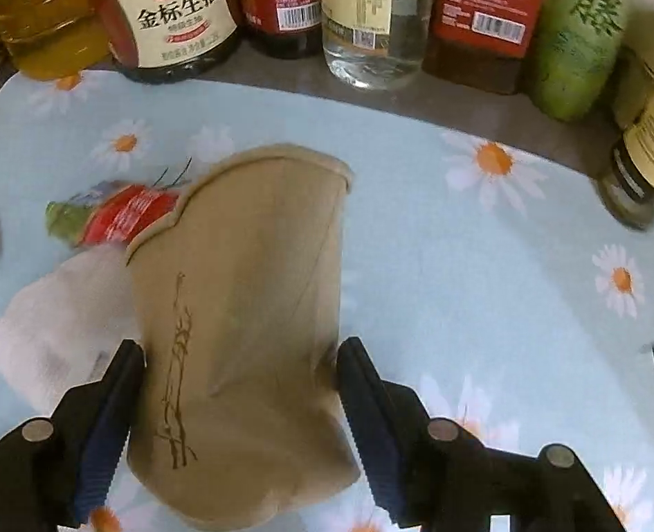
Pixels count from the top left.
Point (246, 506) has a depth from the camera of 7.7 cm.
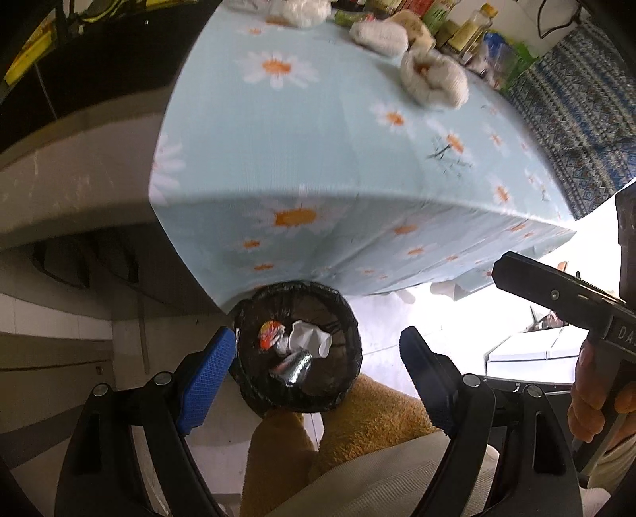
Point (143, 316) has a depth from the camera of 75.0 cm.
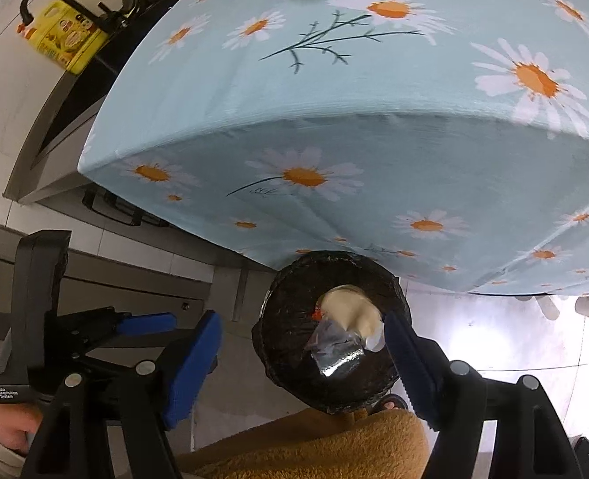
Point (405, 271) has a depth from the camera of 36.5 cm.
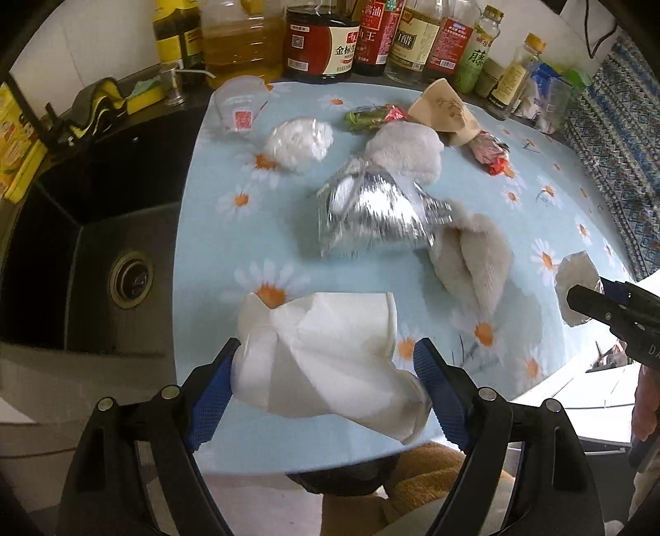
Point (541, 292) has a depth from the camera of 20.6 cm.
